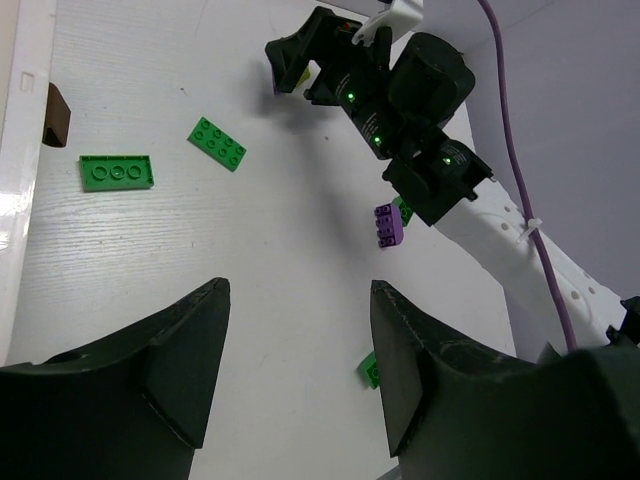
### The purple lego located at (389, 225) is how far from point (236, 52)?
About 314mm

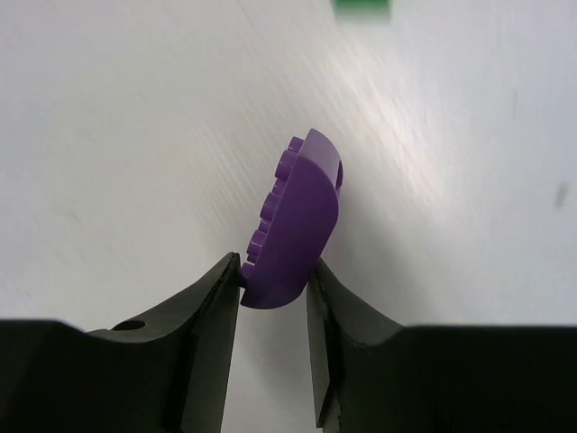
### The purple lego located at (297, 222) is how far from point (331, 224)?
About 10mm

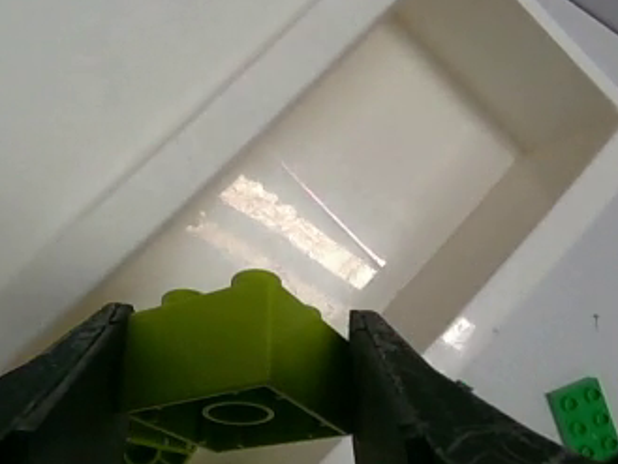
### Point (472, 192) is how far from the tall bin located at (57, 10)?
About 172mm

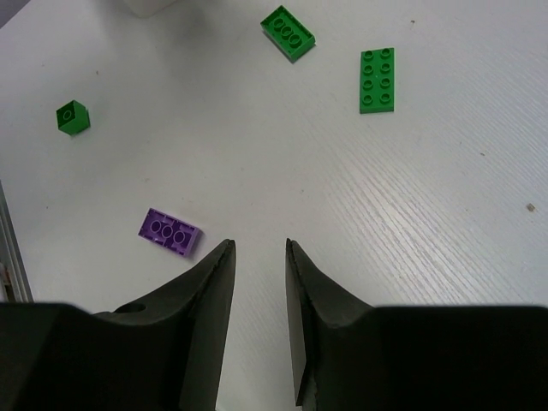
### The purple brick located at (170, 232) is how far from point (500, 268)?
About 294mm

